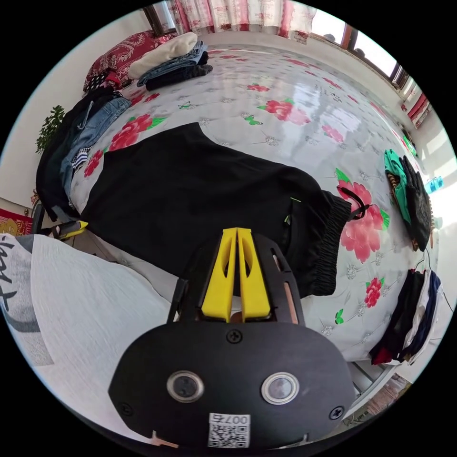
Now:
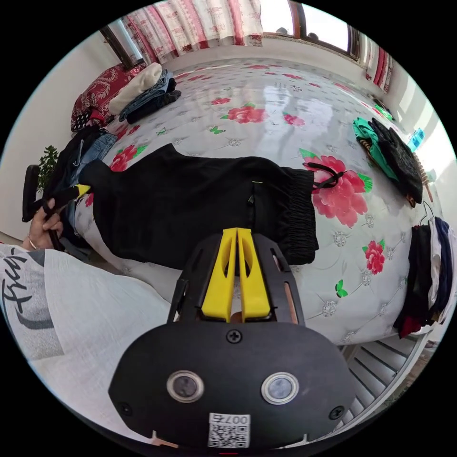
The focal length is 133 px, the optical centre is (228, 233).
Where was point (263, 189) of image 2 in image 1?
[300, 209]
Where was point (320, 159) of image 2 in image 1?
[353, 186]
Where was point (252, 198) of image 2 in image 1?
[289, 219]
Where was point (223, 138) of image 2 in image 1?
[259, 132]
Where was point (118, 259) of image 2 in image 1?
[117, 250]
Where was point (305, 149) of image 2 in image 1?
[341, 170]
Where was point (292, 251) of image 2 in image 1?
[316, 284]
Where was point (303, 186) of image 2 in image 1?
[339, 218]
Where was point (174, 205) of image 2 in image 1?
[194, 202]
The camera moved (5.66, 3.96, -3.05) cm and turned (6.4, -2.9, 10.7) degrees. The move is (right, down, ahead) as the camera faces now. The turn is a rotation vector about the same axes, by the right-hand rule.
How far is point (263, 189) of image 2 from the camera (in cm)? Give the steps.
In image 1: (300, 209)
Lens distortion: too large to triangulate
Estimated depth ≈ 22.0 cm
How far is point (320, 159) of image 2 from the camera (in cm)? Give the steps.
In image 1: (353, 186)
Lens distortion: too large to triangulate
Estimated depth ≈ 25.1 cm
